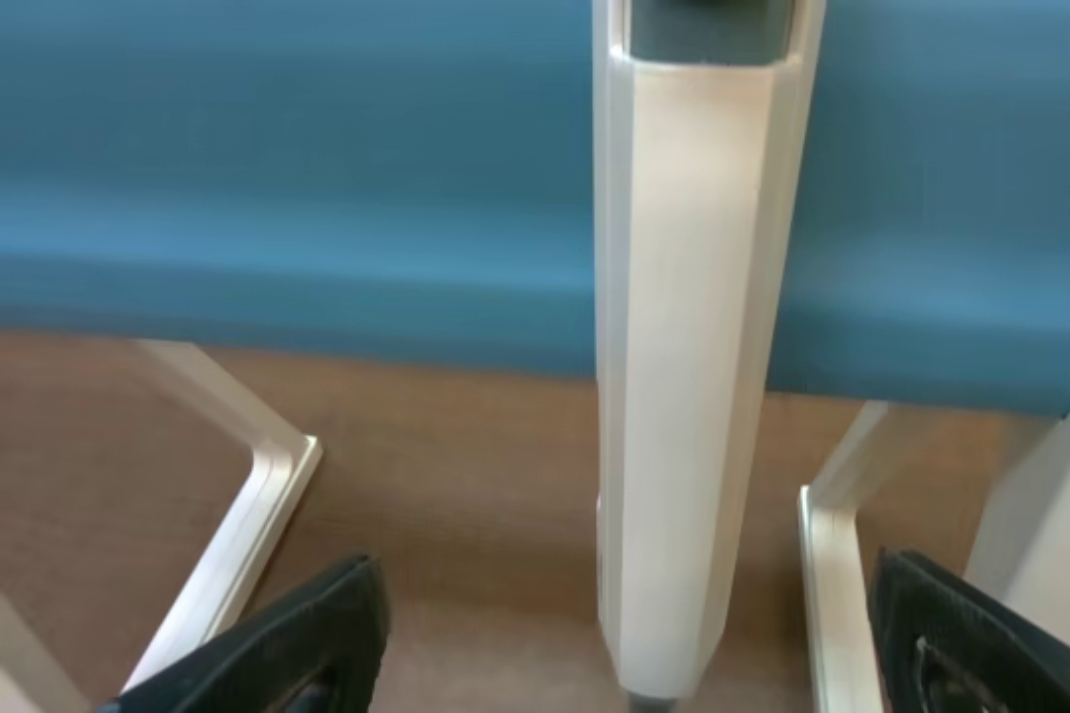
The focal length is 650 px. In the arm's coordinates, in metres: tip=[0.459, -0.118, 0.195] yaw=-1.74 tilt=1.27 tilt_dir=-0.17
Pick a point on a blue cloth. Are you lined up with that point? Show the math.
Blue cloth: at (298, 165)
Where the gripper would land if lowered vertically: (631, 614)
Error right in the picture ~ -0.062 m
Error up in the picture ~ 0.057 m
Picture right, in the arm's axes = (cos(yaw), sin(yaw)) = (cos(-1.74), sin(-1.74)) = (-0.168, -0.986)
Picture up, in the arm's axes = (-sin(yaw), cos(yaw)) = (0.986, -0.168)
Move = error right * picture right + error up * picture up = -0.062 * (-0.168, -0.986) + 0.057 * (0.986, -0.168) = (0.067, 0.052) m
New position = tip + move = (0.459, -0.118) + (0.067, 0.052) = (0.526, -0.066) m
Distance to move = sqrt(0.067**2 + 0.052**2) = 0.085 m
Lined up (within 0.02 m)? 0.085 >= 0.02, so no
